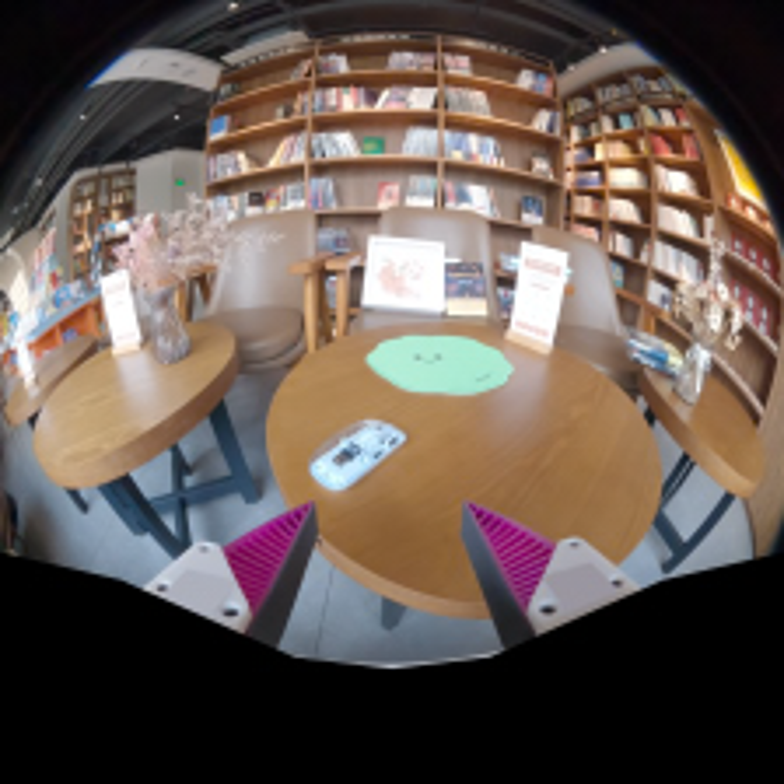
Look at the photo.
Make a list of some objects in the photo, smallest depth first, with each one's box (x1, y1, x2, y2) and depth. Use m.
- glass vase: [147, 287, 189, 364], 0.482 m
- green mouse pad: [368, 336, 514, 396], 0.515 m
- white sign stand: [504, 242, 567, 354], 0.529 m
- book: [444, 259, 486, 315], 1.068 m
- white framed picture: [360, 234, 444, 315], 1.074 m
- brown leather chair: [532, 228, 637, 396], 1.079 m
- brown leather chair: [326, 206, 500, 336], 1.094 m
- brown leather chair: [203, 210, 329, 374], 1.144 m
- book: [360, 136, 385, 154], 1.635 m
- book: [406, 175, 438, 206], 1.689 m
- book: [522, 196, 546, 224], 1.760 m
- book: [378, 182, 399, 210], 1.870 m

